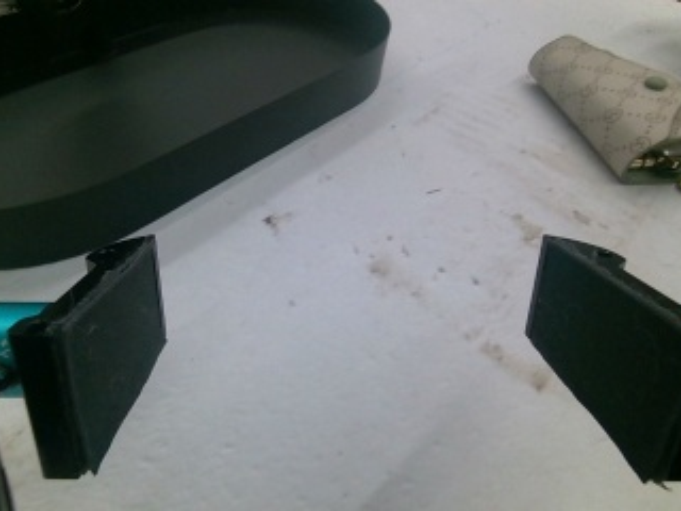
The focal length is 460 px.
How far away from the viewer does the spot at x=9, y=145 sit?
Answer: 20.8 centimeters
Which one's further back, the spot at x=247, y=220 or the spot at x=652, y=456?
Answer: the spot at x=247, y=220
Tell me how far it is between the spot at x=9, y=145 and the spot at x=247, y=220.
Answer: 12.5 centimeters
